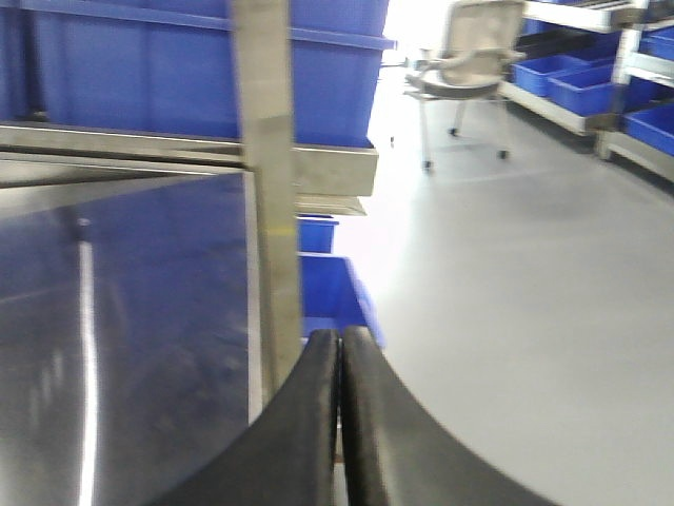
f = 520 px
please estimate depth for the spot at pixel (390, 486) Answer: About 61 mm.
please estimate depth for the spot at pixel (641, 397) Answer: About 1382 mm.
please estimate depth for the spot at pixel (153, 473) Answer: About 271 mm.
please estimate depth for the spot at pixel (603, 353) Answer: About 1546 mm.
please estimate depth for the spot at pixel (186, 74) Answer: About 702 mm.
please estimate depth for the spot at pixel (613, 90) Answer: About 2923 mm.
